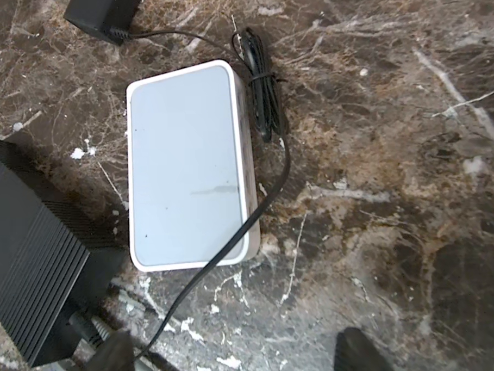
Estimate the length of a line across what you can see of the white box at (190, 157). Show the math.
Physical size ~ 10.3 cm
Opposite edges: (188, 67), (194, 268)
Size in the image = sqrt((194 - 188)**2 + (268 - 67)**2) = 201 px
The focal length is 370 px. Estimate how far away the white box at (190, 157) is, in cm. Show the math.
Depth = focal length * physical size / size in the image = 370 * 10.3 / 201 = 19.0 cm
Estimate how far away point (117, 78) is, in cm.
25.6
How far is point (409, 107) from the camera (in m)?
0.188
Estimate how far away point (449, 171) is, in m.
0.177
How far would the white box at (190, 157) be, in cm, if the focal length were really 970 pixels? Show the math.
Depth = focal length * physical size / size in the image = 970 * 10.3 / 201 = 49.7 cm
